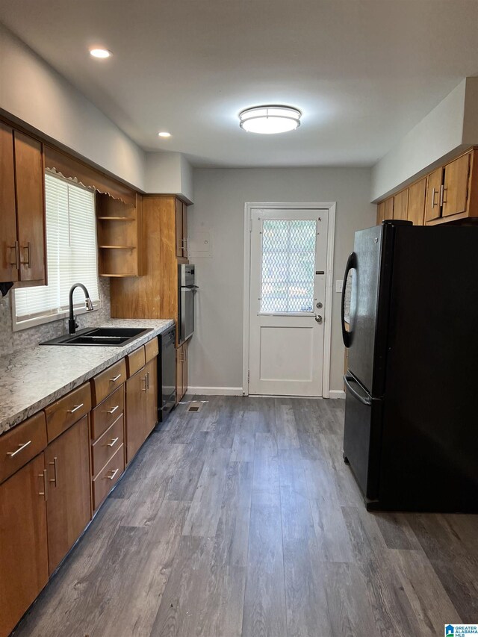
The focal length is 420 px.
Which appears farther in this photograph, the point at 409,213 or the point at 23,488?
the point at 409,213

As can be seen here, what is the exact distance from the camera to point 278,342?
15.1 feet

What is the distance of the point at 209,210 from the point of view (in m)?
4.45

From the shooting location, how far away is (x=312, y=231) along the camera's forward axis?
4.40 m

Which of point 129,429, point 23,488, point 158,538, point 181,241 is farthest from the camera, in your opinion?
point 181,241

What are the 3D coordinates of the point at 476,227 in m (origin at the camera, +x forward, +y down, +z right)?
(2.22, -0.49, 1.27)

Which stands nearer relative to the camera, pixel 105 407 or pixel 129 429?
pixel 105 407

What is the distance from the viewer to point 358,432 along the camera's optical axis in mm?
2670

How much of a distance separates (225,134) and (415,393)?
2356 millimetres

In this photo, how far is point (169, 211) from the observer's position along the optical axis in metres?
3.90

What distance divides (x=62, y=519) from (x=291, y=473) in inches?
62.7

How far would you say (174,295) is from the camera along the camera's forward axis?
396cm

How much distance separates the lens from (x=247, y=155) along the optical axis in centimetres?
387

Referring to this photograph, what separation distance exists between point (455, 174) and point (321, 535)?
7.36 ft

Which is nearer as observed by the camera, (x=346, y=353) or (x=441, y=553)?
(x=441, y=553)

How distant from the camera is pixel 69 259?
3.22 meters

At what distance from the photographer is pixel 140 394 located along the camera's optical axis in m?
3.01

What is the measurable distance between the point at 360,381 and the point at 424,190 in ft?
4.87

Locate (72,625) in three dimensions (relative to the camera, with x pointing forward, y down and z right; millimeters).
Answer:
(1648, 1216, -658)

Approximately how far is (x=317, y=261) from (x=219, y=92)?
2287mm

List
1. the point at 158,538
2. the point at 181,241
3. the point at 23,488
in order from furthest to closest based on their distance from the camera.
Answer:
the point at 181,241 → the point at 158,538 → the point at 23,488

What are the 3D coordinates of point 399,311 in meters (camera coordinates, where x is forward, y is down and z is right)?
(2.32, -0.04, 0.90)

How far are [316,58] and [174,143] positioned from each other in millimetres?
1758
